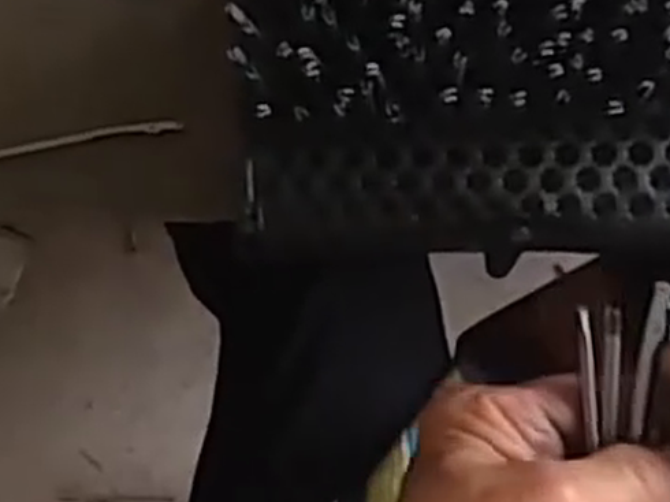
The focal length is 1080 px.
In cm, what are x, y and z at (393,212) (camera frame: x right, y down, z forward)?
(2.5, -1.6, 46.0)

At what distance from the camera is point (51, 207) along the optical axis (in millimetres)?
481

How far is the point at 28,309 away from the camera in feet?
3.19

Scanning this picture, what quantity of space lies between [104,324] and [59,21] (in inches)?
20.61

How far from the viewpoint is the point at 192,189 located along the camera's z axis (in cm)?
46.5

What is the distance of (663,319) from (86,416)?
2.413ft

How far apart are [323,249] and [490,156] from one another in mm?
81

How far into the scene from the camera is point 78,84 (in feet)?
1.54

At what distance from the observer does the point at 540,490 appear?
0.947 feet

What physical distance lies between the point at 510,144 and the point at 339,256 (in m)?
0.09

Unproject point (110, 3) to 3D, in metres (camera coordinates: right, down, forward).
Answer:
(-0.099, -0.109, 0.466)

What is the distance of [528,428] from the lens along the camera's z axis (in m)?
0.32

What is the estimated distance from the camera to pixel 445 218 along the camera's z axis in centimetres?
45.8

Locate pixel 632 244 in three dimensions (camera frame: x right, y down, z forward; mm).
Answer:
(99, -2, 363)

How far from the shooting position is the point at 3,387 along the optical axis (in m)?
0.98

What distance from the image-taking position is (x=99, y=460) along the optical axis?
0.96 m
